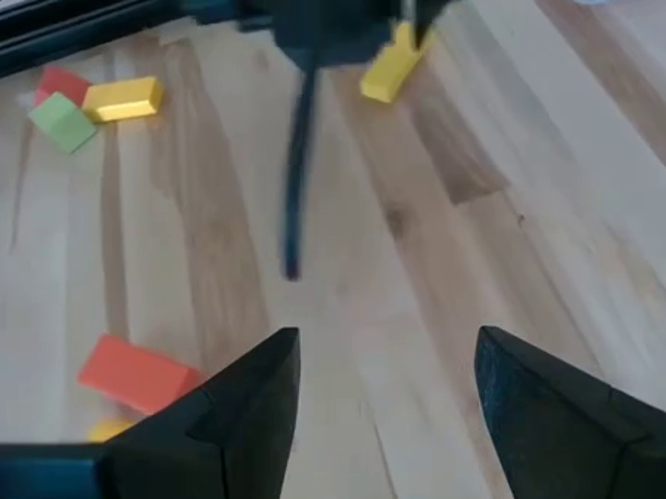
**With equal real widths, which would appear wider in the image: the yellow block located at (120,100) or the red block located at (128,373)?**
the red block

**Is the red block located at (128,373)'s pixel x-coordinate greater than half the image width?**
no

**Would the lens need a longer focus distance for the red block located at (128,373) than for the yellow block located at (120,100)?**
no

**Once the photo is flipped left to right, which side of the frame holds the green block located at (58,117), left or right?**
right

**When handing tools across in bottom-to-top image order, which of the yellow block located at (120,100) or the red block located at (128,373) passes over first?**
the red block

